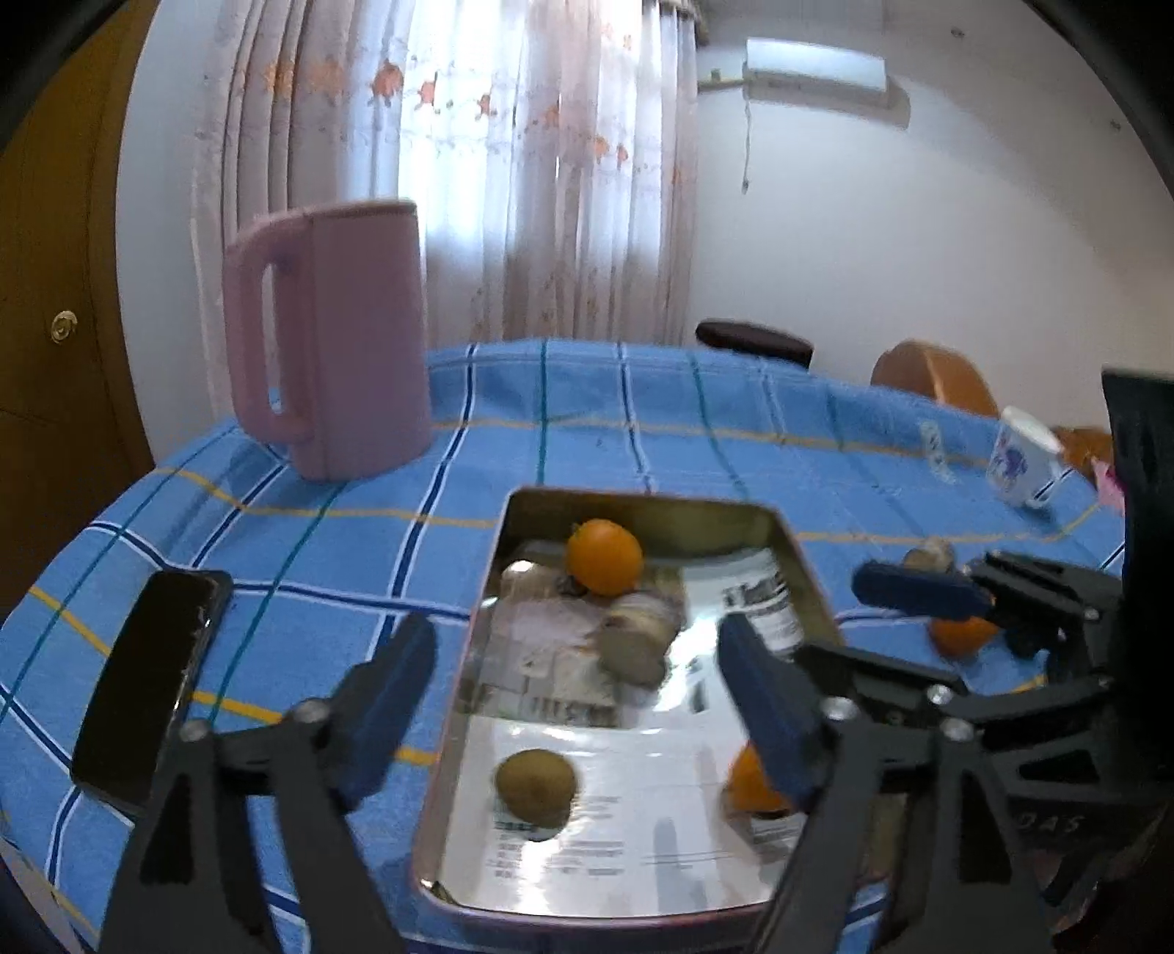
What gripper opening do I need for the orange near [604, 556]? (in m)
roughly 0.04 metres
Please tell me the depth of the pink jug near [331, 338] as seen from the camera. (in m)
Approximately 0.27 metres.
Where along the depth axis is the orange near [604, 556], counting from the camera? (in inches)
8 inches.
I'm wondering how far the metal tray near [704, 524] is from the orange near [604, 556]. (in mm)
Approximately 65 millimetres.
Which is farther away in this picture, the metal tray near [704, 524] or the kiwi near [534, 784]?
The metal tray, by depth.
